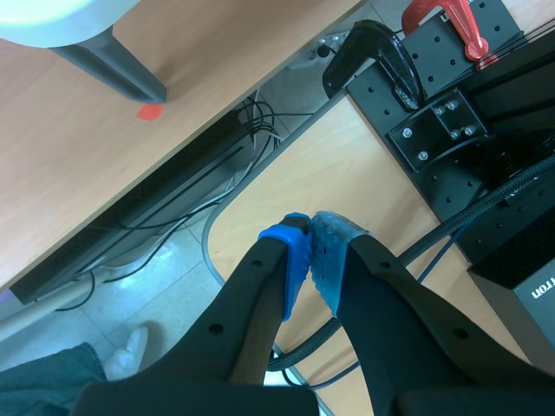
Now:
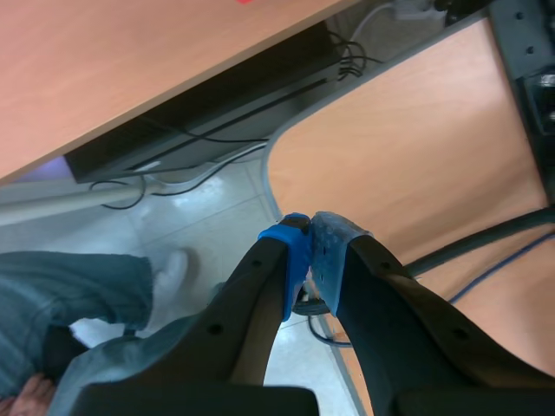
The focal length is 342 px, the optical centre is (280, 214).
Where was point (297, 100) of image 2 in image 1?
[221, 168]
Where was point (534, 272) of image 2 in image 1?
[447, 275]
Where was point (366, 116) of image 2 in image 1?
[280, 188]
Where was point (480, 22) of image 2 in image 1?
[345, 98]
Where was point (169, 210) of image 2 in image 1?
[124, 292]
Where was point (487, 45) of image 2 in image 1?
[356, 113]
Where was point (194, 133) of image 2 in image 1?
[132, 226]
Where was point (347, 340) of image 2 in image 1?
[320, 380]
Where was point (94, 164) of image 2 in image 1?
[39, 280]
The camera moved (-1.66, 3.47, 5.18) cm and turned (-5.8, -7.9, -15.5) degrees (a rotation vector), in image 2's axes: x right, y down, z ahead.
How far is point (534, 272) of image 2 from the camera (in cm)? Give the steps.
In image 1: (447, 275)
Lens distortion: small
Without the rotation = (447, 275) rotated by (5.8, 7.9, 15.5) degrees = (485, 295)
Shift in x = 485 − 534 = -49 px
Pixels from centre = 485 − 280 = 205 px
Depth = (focal length × move right − pixels from centre × move ahead) ÷ shift = (342 × (-1.66) − 205 × 5.18) ÷ (-49) = (-567.72 − 1061.9) ÷ (-49) = -1629.62 ÷ (-49) = 33.3 cm
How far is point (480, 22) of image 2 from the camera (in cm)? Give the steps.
In image 1: (345, 98)
Lens distortion: small
Without the rotation = (345, 98) rotated by (5.8, 7.9, 15.5) degrees = (435, 83)
Shift in y = 83 − 22 = 61 px
Pixels from centre = 83 − 214 = -131 px
Depth = (focal length × move down − pixels from centre × move ahead) ÷ shift = (342 × 3.47 − (-131) × 5.18) ÷ 61 = (1186.74 − (-678.58)) ÷ 61 = 1865.32 ÷ 61 = 30.6 cm
